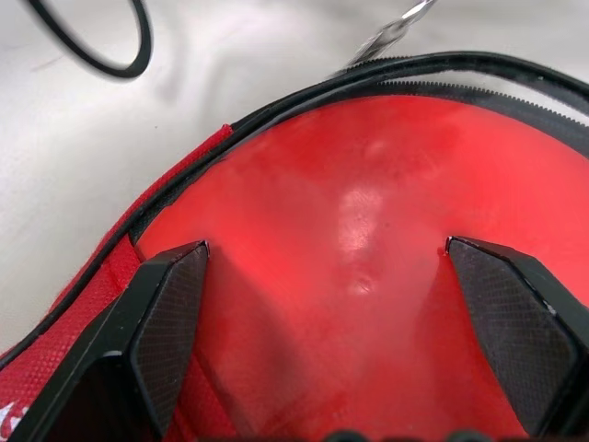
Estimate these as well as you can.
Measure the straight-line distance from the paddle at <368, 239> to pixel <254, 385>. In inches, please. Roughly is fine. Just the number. 2
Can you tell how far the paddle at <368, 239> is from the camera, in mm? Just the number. 104
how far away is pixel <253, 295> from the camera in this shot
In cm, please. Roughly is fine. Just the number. 10
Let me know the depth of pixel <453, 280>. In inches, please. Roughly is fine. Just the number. 4
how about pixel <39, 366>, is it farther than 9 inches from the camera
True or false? False
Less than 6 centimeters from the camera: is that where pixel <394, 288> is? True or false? False
